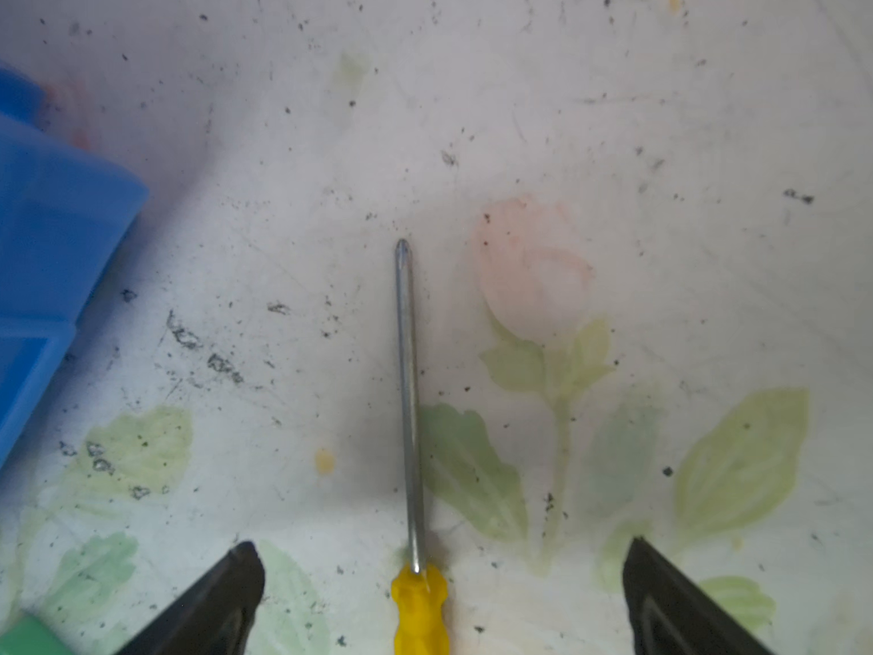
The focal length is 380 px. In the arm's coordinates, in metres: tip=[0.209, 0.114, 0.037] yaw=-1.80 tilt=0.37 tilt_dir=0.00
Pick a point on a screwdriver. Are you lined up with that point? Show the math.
Screwdriver: at (419, 588)
Spot straight below the gripper: (446, 493)
Gap right in the picture ~ -0.008 m
Gap up in the picture ~ -0.028 m
Picture right, in the arm's axes = (cos(yaw), sin(yaw)) = (cos(-1.80), sin(-1.80)) = (-0.227, -0.974)
Picture up, in the arm's axes = (-sin(yaw), cos(yaw)) = (0.974, -0.227)
Move = gap right * picture right + gap up * picture up = -0.008 * (-0.227, -0.974) + (-0.028) * (0.974, -0.227) = (-0.025, 0.014) m
New position = tip + move = (0.209, 0.114) + (-0.025, 0.014) = (0.184, 0.128) m
Length of the move = sqrt((-0.025)**2 + 0.014**2) = 0.029 m
Lined up (within 0.02 m)? 0.029 >= 0.02, so no
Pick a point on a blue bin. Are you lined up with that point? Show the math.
Blue bin: at (19, 212)
Spot straight below the gripper: (446, 493)
Gap right in the picture ~ -0.084 m
Gap up in the picture ~ 0.077 m
Picture right, in the arm's axes = (cos(yaw), sin(yaw)) = (cos(-1.80), sin(-1.80)) = (-0.227, -0.974)
Picture up, in the arm's axes = (-sin(yaw), cos(yaw)) = (0.974, -0.227)
Move = gap right * picture right + gap up * picture up = -0.084 * (-0.227, -0.974) + 0.077 * (0.974, -0.227) = (0.094, 0.064) m
New position = tip + move = (0.209, 0.114) + (0.094, 0.064) = (0.303, 0.178) m
Length of the move = sqrt(0.094**2 + 0.064**2) = 0.114 m
Lined up (within 0.02 m)? 0.114 >= 0.02, so no
